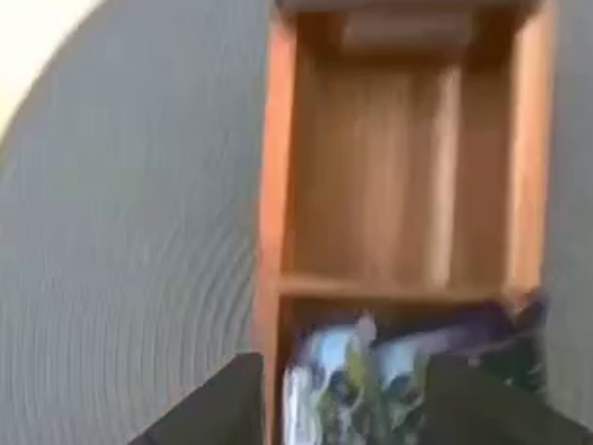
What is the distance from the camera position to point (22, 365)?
25.2 centimetres

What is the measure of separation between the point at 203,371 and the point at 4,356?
0.09 metres

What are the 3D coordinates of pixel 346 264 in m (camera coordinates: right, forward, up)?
(0.016, 0.210, -0.014)

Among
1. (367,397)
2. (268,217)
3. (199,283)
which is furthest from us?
(199,283)

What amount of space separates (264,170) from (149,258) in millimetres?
81

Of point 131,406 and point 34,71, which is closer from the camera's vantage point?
point 131,406

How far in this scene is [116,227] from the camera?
0.817 ft

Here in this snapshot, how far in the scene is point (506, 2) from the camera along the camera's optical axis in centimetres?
16.5

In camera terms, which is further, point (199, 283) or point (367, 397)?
point (199, 283)

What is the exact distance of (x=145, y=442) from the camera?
6.9 centimetres

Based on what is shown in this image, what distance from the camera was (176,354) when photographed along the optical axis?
0.24 m

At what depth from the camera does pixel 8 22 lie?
0.27 meters

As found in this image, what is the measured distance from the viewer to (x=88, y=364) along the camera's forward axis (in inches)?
9.68

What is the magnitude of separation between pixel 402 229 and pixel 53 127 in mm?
147

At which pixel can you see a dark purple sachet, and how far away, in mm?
(385, 430), 159 mm

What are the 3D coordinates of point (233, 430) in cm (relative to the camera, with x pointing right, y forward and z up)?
(-0.8, 7.3, -2.5)

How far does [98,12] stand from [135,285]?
0.11 m

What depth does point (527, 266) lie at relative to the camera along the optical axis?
0.541ft
